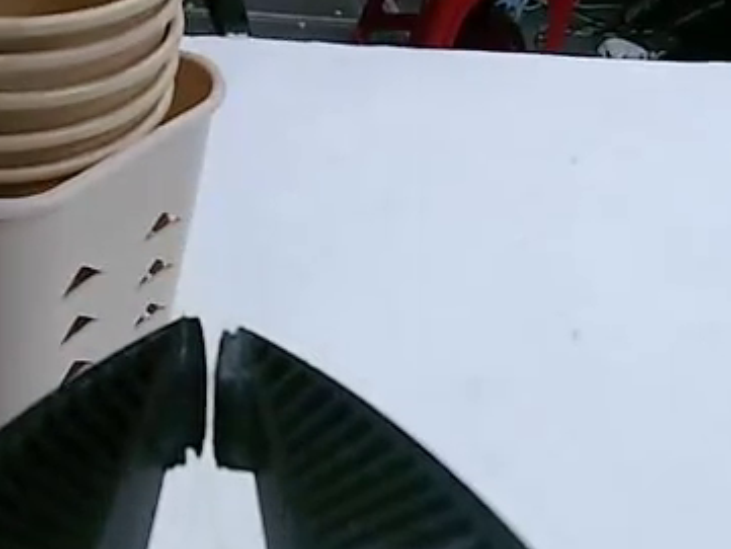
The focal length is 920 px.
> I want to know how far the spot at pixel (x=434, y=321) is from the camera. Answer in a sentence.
The z-distance from the camera to the spot at pixel (x=434, y=321) is 14.7 inches.
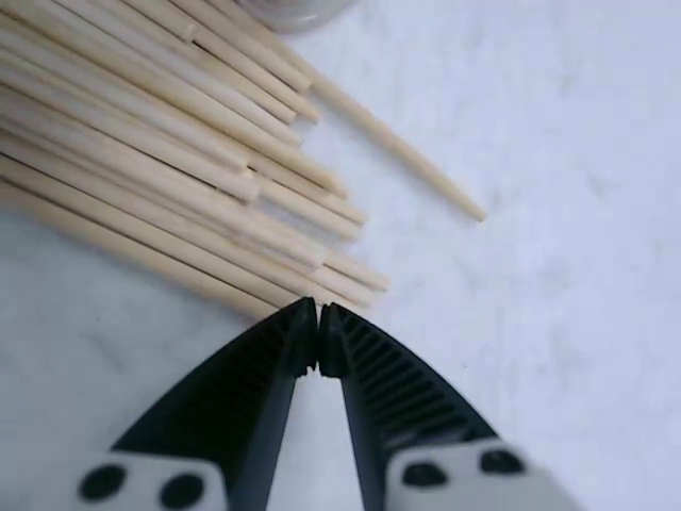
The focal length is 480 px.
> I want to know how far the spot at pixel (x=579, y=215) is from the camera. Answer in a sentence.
The z-distance from the camera to the spot at pixel (x=579, y=215) is 6.0 inches.
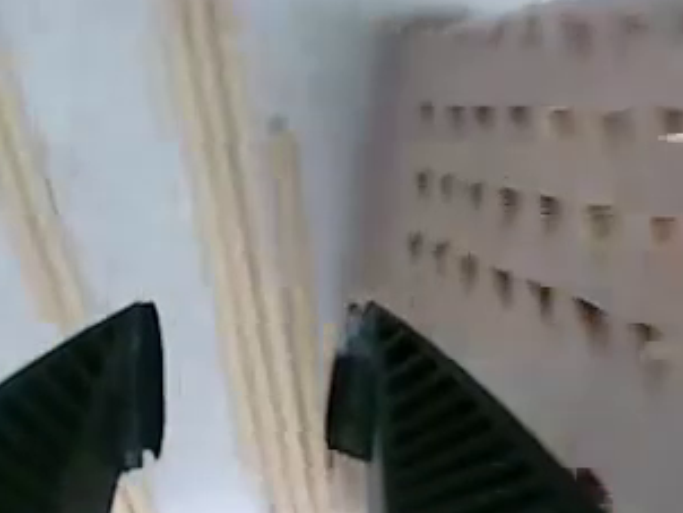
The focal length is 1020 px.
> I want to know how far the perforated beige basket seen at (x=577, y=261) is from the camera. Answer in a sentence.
The z-distance from the camera to the perforated beige basket seen at (x=577, y=261) is 6.9 inches.
